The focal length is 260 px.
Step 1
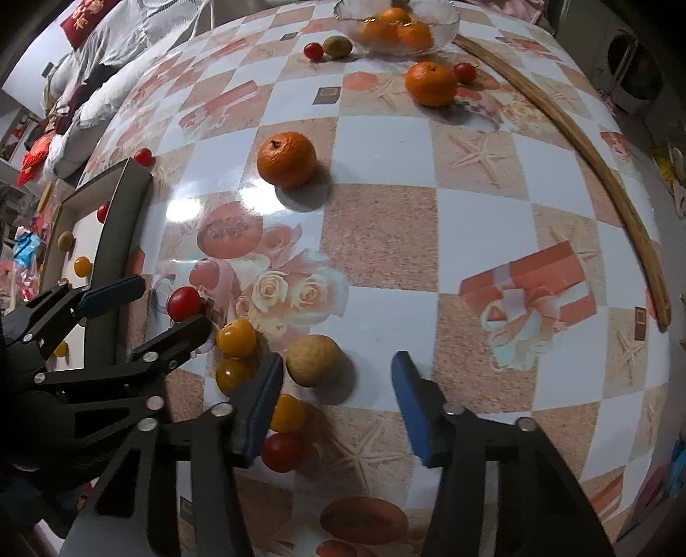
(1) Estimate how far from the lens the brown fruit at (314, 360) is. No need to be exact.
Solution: Roughly 0.11 meters
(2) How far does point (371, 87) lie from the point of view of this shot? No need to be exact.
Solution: Roughly 0.16 meters
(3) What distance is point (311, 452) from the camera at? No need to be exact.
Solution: Roughly 0.13 meters
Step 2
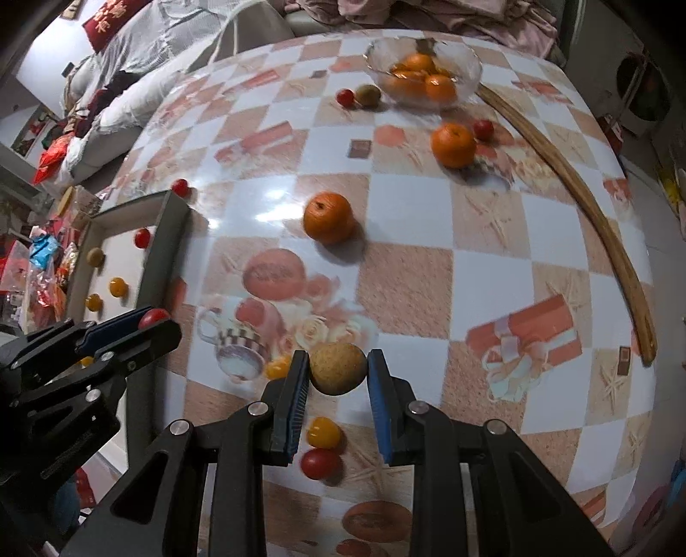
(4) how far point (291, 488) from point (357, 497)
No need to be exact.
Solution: Roughly 0.05 meters
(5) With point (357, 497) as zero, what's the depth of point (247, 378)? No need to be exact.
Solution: Roughly 0.04 meters
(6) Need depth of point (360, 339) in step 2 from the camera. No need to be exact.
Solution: Roughly 0.17 meters
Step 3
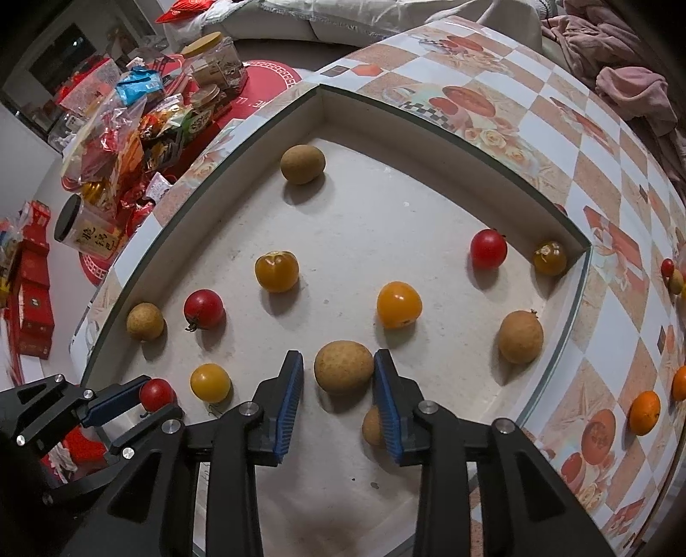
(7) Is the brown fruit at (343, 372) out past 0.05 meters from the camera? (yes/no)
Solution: Yes
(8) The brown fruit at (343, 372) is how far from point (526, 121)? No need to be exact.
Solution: Roughly 0.27 meters
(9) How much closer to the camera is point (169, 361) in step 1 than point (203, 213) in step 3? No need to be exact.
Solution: 0.04 meters
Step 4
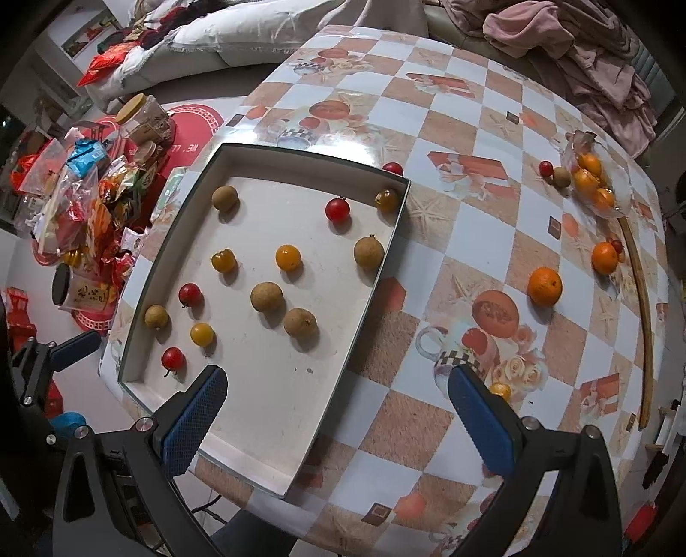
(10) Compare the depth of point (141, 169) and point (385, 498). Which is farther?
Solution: Point (141, 169)
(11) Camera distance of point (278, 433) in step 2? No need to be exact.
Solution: Roughly 0.07 meters
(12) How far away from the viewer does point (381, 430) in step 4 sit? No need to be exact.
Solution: Roughly 0.20 meters
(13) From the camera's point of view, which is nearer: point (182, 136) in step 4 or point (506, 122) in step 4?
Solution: Point (506, 122) in step 4
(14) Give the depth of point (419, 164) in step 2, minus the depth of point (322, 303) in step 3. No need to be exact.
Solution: 0.06 meters
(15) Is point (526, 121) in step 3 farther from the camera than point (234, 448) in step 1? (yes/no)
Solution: Yes
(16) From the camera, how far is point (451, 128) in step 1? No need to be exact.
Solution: Roughly 0.15 meters
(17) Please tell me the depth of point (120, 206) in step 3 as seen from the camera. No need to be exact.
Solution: Roughly 0.38 meters
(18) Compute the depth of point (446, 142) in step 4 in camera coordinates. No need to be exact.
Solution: Roughly 0.25 meters
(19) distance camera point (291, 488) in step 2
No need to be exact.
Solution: Roughly 0.15 meters
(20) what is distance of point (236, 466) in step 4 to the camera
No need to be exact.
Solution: Roughly 0.18 meters
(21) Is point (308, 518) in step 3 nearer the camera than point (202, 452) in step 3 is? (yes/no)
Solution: No
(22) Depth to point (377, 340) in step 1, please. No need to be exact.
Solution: Roughly 0.13 meters
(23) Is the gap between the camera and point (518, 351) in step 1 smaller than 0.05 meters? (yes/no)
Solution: No
